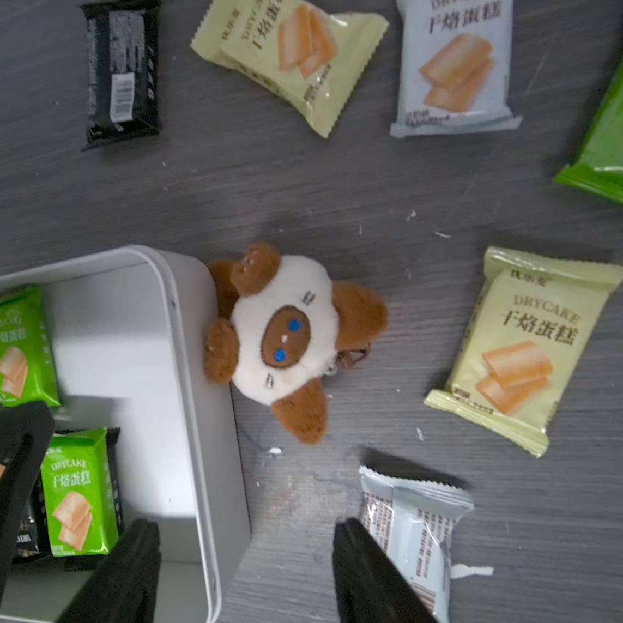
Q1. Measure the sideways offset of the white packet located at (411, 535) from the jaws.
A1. 7.8 cm right

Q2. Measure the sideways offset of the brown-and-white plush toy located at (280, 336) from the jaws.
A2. 1.0 cm right

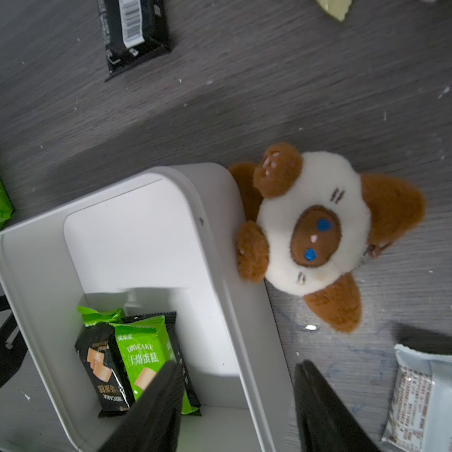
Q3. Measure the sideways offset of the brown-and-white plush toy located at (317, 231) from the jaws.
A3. 3.3 cm right

